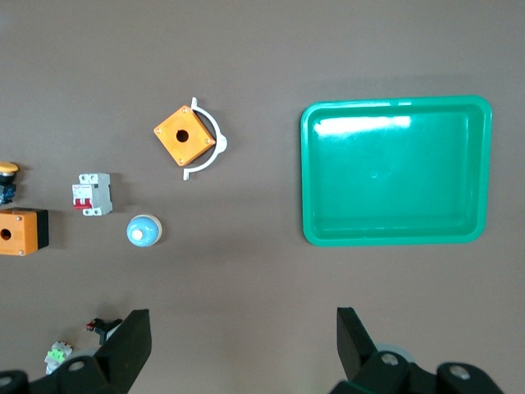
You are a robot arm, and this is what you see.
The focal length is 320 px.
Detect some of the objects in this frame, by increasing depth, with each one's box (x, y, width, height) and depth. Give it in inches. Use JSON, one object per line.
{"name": "white circuit breaker", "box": [72, 173, 40, 43], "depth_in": 22.4}
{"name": "orange and black box", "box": [0, 208, 49, 48], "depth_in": 22.9}
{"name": "green plastic tray", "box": [301, 96, 190, 150], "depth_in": 23.1}
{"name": "blue round push button", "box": [126, 214, 36, 33], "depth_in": 23.5}
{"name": "yellow and blue switch", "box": [0, 162, 19, 43], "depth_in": 23.8}
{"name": "black plastic part", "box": [88, 318, 34, 28], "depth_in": 25.0}
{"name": "white circuit breaker", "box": [44, 341, 29, 34], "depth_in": 25.6}

